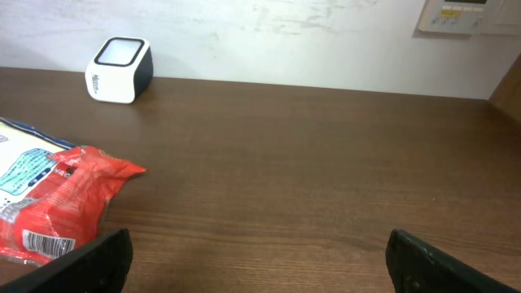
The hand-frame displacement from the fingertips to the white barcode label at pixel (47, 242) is 18.1 centimeters left, 9.8 centimeters down and 9.6 centimeters forward.
